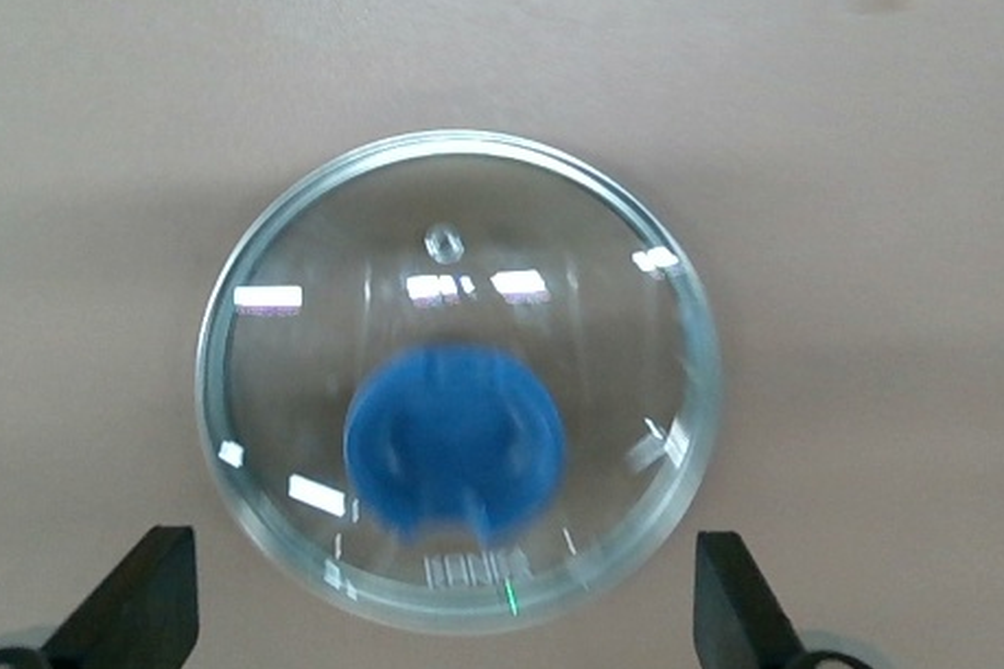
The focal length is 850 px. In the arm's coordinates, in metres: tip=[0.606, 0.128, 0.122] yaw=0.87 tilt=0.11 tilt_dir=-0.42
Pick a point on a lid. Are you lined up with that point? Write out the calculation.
Lid: pixel (456, 270)
Going straight down, the gripper lands at: (459, 373)
Error right in the picture ≈ -0.001 m
Error up in the picture ≈ 0.024 m
Picture right, in the arm's axes = (cos(yaw), sin(yaw)) = (cos(0.87), sin(0.87)) = (0.645, 0.764)
Picture up, in the arm's axes = (-sin(yaw), cos(yaw)) = (-0.764, 0.645)
Move = error right · picture right + error up · picture up = -0.001 · (0.645, 0.764) + 0.024 · (-0.764, 0.645) = (-0.019, 0.015) m
Target = tip + move = (0.606, 0.128) + (-0.019, 0.015) = (0.587, 0.143) m
Distance to move = √((-0.019)² + 0.015²) = 0.024 m
Lined up (within 0.02 m)? 0.024 ≥ 0.02, so no
